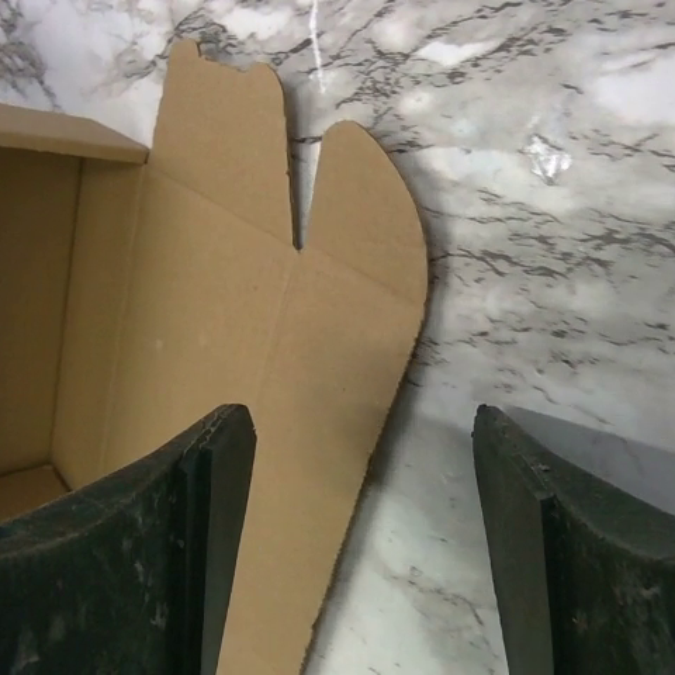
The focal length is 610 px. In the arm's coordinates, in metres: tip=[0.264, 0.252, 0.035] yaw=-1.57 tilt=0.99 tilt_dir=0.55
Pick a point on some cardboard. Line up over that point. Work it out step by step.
Cardboard: at (66, 291)
Spot straight below the gripper: (414, 405)
Gap right in the picture ≈ -0.182 m
Gap up in the picture ≈ 0.032 m
Picture right, in the arm's axes = (cos(yaw), sin(yaw)) = (cos(-1.57), sin(-1.57)) = (0.001, -1.000)
Picture up, in the arm's axes = (-sin(yaw), cos(yaw)) = (1.000, 0.001)
Move = gap right × picture right + gap up × picture up = -0.182 × (0.001, -1.000) + 0.032 × (1.000, 0.001) = (0.032, 0.182) m
New position = tip + move = (0.264, 0.252) + (0.032, 0.182) = (0.296, 0.434) m
Length of the move = √(0.032² + 0.182²) = 0.185 m
Already lined up (within 0.02 m)? 0.185 ≥ 0.02, so no
